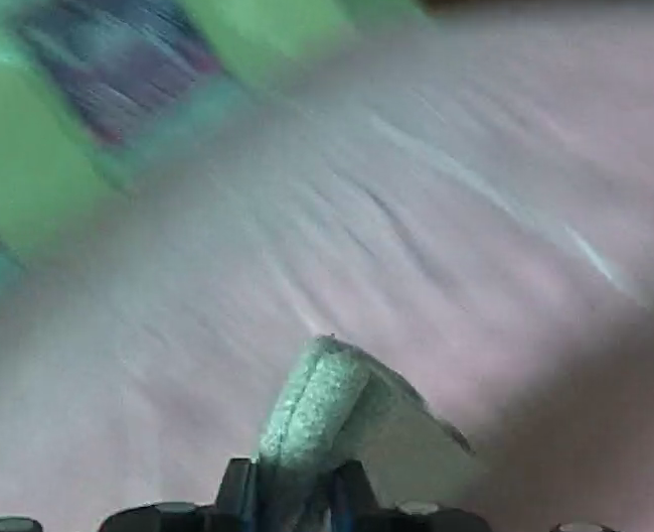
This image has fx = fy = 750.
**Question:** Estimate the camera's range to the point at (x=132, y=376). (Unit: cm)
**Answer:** 60.9 cm

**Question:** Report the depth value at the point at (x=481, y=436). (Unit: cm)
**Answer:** 31.8 cm

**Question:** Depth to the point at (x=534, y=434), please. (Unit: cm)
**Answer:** 29.9 cm

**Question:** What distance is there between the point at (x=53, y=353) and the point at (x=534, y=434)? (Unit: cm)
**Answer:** 62.7 cm

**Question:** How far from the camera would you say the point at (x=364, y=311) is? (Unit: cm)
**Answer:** 46.9 cm

